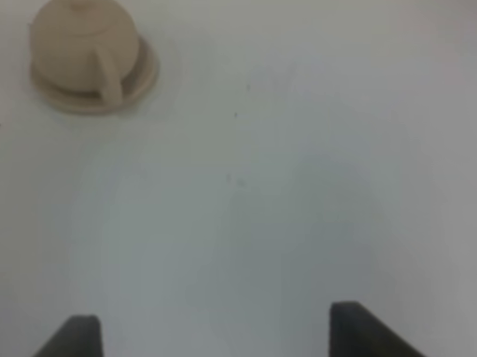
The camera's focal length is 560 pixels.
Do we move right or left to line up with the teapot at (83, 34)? Left
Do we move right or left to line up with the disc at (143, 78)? Left
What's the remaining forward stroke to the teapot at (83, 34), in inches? About 13.9 inches
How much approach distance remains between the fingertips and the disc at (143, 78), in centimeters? About 40.3 centimeters
